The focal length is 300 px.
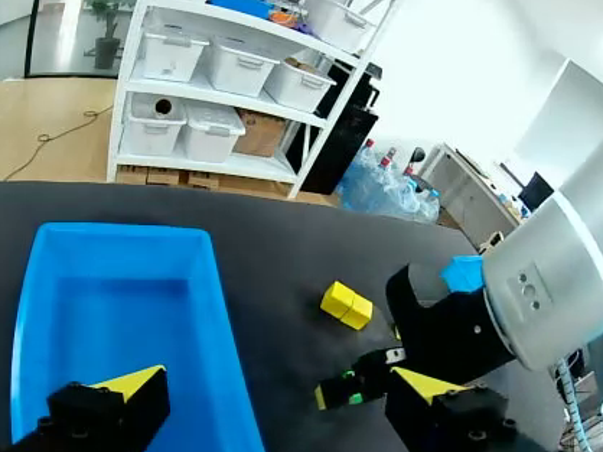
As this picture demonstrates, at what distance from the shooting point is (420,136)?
2484 millimetres

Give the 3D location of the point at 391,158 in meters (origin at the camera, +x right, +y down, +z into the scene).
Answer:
(0.722, -0.551, 2.325)

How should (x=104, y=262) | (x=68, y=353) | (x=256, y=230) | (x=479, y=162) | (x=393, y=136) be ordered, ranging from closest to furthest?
(x=68, y=353) → (x=104, y=262) → (x=256, y=230) → (x=393, y=136) → (x=479, y=162)

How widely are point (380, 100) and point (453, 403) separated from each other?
2354 mm

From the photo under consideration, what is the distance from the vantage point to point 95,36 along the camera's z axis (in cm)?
166.2

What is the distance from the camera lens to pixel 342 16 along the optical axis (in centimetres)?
120.2

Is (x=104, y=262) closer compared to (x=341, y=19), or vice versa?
(x=104, y=262)

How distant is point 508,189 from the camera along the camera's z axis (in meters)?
2.33

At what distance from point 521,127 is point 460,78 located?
4.383 ft

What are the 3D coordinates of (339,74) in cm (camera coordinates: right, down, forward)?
(23.8, -90.3, 164.0)

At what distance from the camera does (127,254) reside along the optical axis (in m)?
0.26

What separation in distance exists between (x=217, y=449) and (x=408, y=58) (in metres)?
2.43

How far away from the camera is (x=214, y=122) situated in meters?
1.42

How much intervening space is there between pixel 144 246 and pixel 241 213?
0.20 m

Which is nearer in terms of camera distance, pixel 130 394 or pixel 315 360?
pixel 130 394

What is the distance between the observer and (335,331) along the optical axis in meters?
0.36

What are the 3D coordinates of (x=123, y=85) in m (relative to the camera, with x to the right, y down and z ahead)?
(-0.757, -0.644, 1.069)

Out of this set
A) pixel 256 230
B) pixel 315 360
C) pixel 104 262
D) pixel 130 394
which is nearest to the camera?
pixel 130 394

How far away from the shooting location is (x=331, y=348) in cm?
33.9

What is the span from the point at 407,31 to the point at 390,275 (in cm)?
205.3

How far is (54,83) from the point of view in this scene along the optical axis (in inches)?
67.80

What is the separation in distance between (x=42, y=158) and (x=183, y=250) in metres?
1.58

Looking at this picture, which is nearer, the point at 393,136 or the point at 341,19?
the point at 341,19
